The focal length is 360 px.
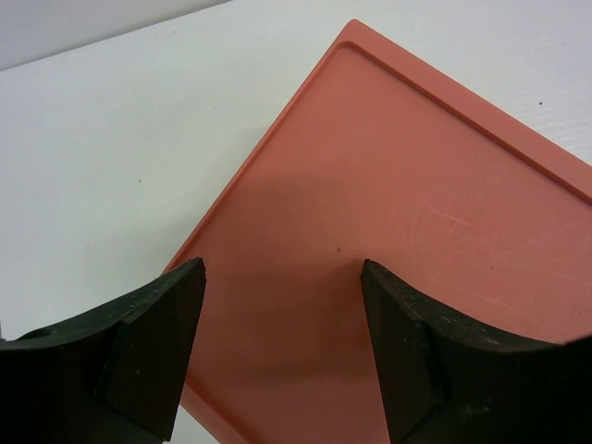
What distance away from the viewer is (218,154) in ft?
1.017

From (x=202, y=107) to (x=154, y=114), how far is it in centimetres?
4.6

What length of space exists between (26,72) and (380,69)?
1.215 ft

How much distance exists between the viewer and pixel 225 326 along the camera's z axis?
0.505 ft

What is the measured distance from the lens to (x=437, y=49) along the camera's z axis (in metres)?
0.282

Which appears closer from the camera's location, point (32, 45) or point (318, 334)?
point (318, 334)

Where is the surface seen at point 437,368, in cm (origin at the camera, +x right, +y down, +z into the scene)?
(2.7, 2.9, 7.1)

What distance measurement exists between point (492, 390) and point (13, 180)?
428 millimetres

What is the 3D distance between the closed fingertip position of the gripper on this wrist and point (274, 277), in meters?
0.006

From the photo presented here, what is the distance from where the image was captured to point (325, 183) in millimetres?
149

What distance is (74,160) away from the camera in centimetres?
33.5

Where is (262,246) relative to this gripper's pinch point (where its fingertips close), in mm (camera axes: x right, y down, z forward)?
(-9, -8, 3)

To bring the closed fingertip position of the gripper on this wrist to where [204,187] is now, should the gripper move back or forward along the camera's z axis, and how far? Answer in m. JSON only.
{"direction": "forward", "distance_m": 0.162}

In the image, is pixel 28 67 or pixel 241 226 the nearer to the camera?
pixel 241 226

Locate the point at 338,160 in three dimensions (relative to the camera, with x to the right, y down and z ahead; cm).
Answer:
(1.6, -2.5, 14.8)

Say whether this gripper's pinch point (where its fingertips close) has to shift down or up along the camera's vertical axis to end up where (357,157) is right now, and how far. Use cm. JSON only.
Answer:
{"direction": "up", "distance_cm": 4.5}

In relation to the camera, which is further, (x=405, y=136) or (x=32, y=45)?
(x=32, y=45)

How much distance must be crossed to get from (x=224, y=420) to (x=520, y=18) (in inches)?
13.10

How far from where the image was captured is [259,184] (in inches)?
6.01

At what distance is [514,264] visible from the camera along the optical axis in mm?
136

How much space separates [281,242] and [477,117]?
91 millimetres

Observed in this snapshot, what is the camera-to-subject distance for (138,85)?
327 millimetres

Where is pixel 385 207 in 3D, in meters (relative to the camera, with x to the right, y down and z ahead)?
(0.034, -0.006, 0.144)

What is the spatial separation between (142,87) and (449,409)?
34.8cm

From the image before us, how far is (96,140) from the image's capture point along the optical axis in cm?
33.2
